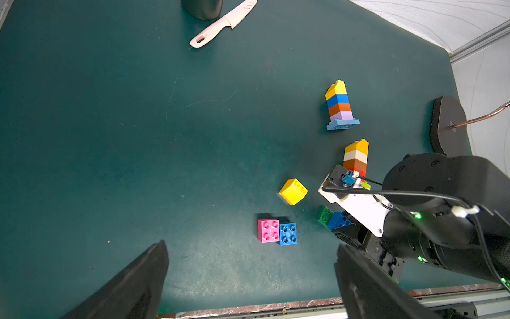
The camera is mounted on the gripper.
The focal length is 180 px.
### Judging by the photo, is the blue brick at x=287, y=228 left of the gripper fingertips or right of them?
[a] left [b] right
b

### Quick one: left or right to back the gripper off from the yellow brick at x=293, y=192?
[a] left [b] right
a

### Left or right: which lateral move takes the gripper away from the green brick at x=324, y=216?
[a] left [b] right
a

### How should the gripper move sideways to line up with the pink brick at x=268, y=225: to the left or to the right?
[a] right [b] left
a

